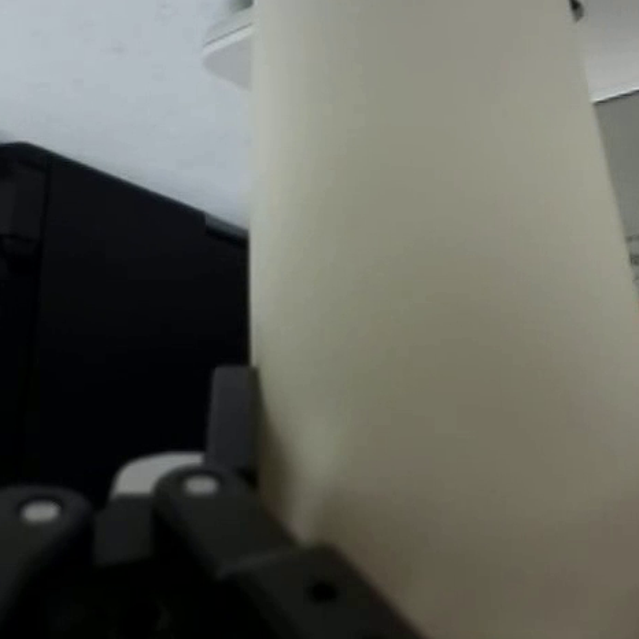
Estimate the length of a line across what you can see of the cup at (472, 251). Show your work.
Actual span ≈ 5.7 cm
Endpoints: (251, 303), (619, 218)
Span in pixels = √((619 − 251)² + (303 − 218)²) = 378 px
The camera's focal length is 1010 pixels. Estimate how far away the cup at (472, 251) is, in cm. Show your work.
Distance = focal length × actual span / span in pixels = 1010 × 5.7 / 378 = 15.2 cm
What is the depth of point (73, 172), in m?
0.430
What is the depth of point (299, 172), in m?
0.156
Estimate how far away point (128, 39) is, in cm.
33.1
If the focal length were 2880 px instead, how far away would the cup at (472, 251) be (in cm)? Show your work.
Distance = focal length × actual span / span in pixels = 2880 × 5.7 / 378 = 43.4 cm
